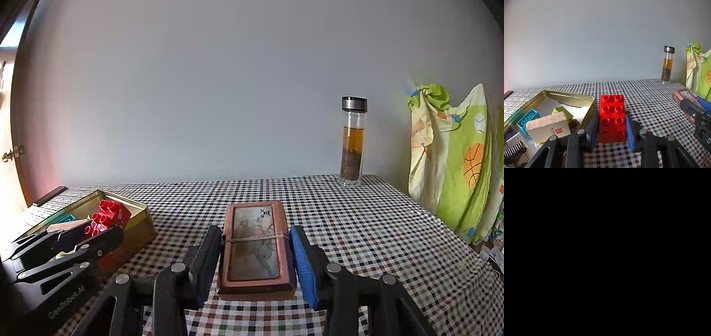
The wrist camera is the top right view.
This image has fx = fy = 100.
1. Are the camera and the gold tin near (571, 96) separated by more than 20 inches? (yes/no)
no
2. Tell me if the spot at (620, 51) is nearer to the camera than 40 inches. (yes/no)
yes
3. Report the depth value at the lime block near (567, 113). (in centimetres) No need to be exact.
19
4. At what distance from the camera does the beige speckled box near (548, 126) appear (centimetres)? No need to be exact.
12
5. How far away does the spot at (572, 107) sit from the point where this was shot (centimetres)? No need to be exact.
26
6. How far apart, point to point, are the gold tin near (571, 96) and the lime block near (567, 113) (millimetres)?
79
